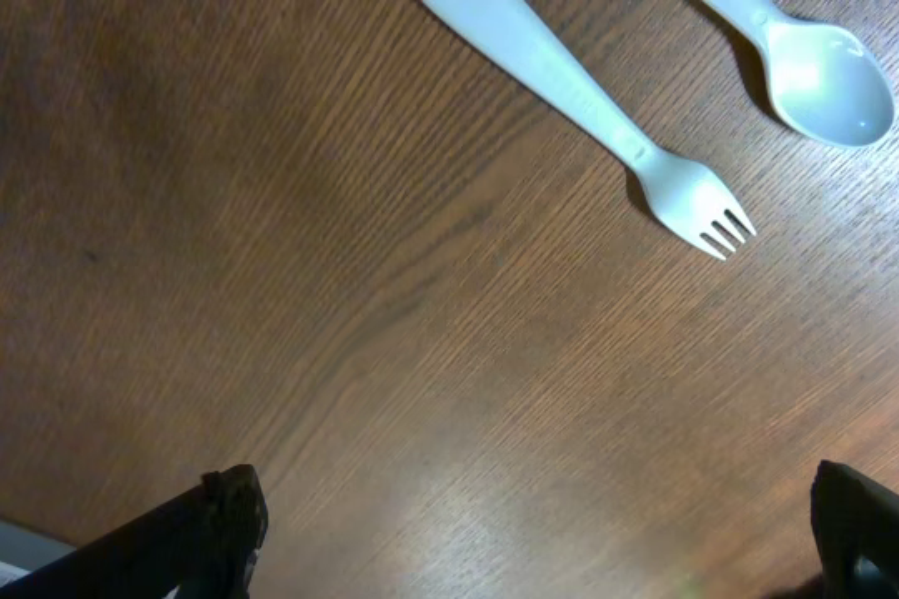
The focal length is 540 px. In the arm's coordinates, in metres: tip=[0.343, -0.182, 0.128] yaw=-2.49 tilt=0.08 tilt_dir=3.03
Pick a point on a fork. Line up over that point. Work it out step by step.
Fork: at (501, 27)
Going straight down, the gripper lands at: (507, 226)
Gap right in the picture ~ -0.001 m
Gap up in the picture ~ 0.071 m
Picture right, in the arm's axes = (cos(yaw), sin(yaw)) = (cos(-2.49), sin(-2.49)) = (-0.795, -0.606)
Picture up, in the arm's axes = (-sin(yaw), cos(yaw)) = (0.606, -0.795)
Move = gap right * picture right + gap up * picture up = -0.001 * (-0.795, -0.606) + 0.071 * (0.606, -0.795) = (0.044, -0.056) m
Target = tip + move = (0.343, -0.182) + (0.044, -0.056) = (0.387, -0.238) m
Distance to move = sqrt(0.044**2 + (-0.056)**2) = 0.071 m
Lined up before moving (within 0.02 m)? 0.071 >= 0.02, so no
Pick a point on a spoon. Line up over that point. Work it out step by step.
Spoon: at (826, 82)
Going straight down, the gripper lands at: (507, 226)
Gap right in the picture ~ 0.111 m
Gap up in the picture ~ 0.055 m
Picture right, in the arm's axes = (cos(yaw), sin(yaw)) = (cos(-2.49), sin(-2.49)) = (-0.795, -0.606)
Picture up, in the arm's axes = (-sin(yaw), cos(yaw)) = (0.606, -0.795)
Move = gap right * picture right + gap up * picture up = 0.111 * (-0.795, -0.606) + 0.055 * (0.606, -0.795) = (-0.055, -0.111) m
Target = tip + move = (0.343, -0.182) + (-0.055, -0.111) = (0.288, -0.293) m
Distance to move = sqrt((-0.055)**2 + (-0.111)**2) = 0.124 m
Lined up before moving (within 0.02 m)? 0.124 >= 0.02, so no
